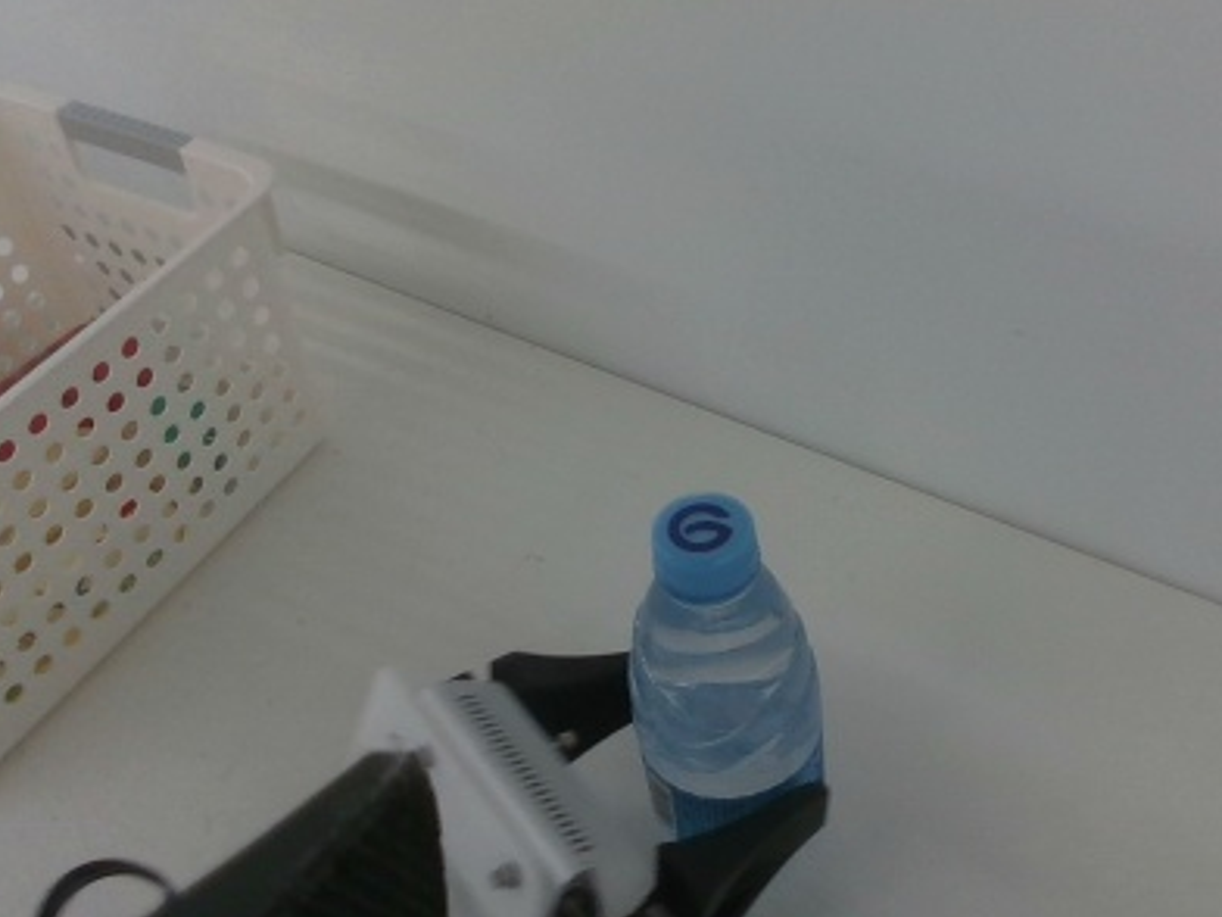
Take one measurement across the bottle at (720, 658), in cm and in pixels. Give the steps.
Actual size ≈ 5.7 cm
Endpoints: (630, 680), (805, 638)
Size in pixels = √((805 − 630)² + (680 − 638)²) = 180 px
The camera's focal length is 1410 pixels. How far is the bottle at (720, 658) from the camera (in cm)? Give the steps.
Distance = focal length × actual size / size in pixels = 1410 × 5.7 / 180 = 44.6 cm
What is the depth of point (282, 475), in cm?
66.4
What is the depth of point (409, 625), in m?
0.609
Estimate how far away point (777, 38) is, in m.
0.512
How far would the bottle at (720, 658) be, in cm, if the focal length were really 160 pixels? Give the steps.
Distance = focal length × actual size / size in pixels = 160 × 5.7 / 180 = 5.1 cm
